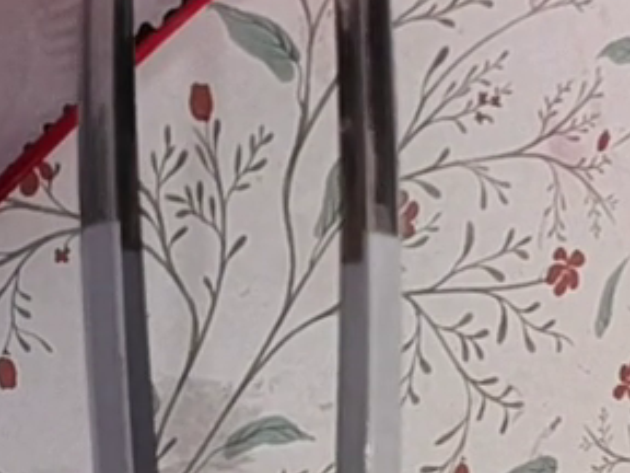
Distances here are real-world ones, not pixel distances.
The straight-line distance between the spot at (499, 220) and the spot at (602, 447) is 11 centimetres.
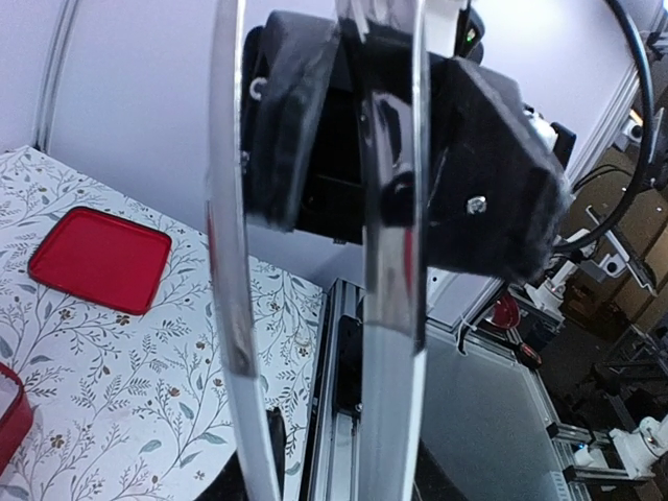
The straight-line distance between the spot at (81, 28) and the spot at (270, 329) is 68 centimetres.
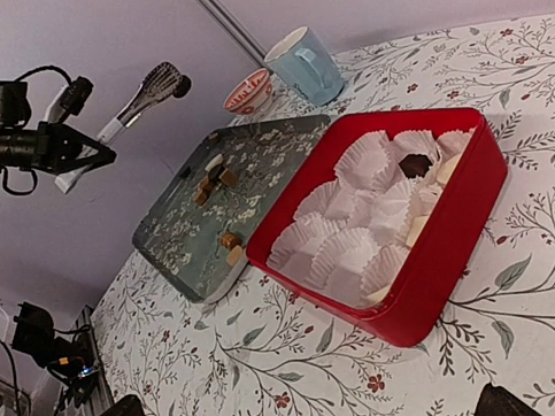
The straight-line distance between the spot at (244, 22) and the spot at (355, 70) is 40 centimetres.
